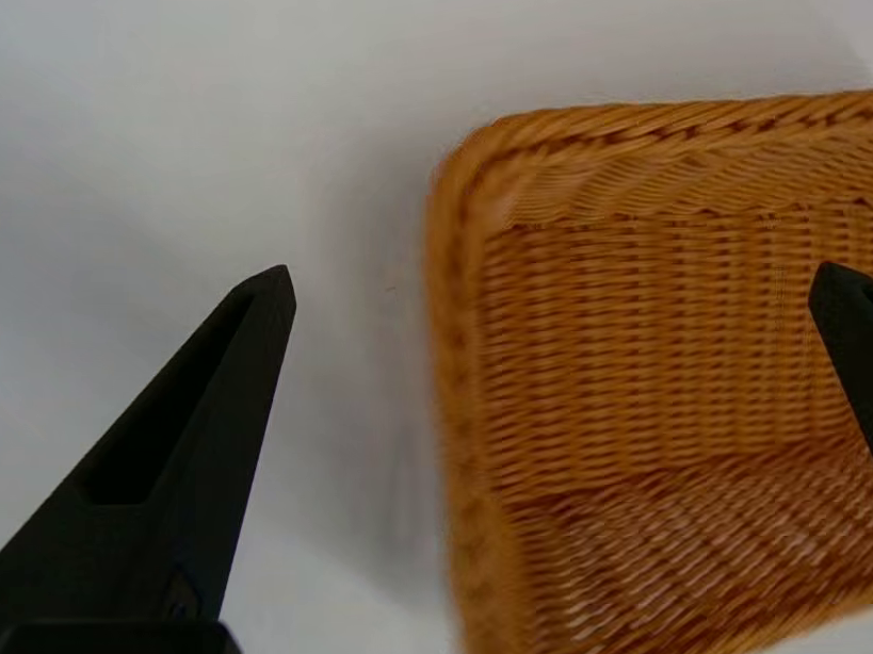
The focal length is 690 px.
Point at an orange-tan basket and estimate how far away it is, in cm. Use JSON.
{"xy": [769, 381], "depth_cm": 32.2}
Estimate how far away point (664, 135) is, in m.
0.22
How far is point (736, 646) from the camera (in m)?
0.26
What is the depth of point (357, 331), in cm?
26.7
